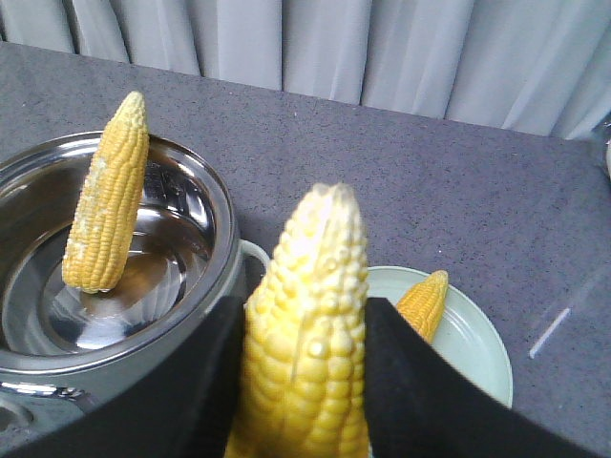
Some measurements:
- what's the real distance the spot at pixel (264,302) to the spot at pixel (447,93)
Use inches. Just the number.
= 25.6
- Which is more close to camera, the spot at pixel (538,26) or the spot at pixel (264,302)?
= spot at pixel (264,302)
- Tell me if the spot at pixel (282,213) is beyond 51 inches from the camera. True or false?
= False
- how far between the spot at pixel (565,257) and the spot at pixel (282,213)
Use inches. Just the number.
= 13.4
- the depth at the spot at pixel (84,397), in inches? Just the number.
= 13.2
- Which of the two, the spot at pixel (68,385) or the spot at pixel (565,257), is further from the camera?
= spot at pixel (565,257)
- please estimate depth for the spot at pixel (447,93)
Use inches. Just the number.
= 27.4
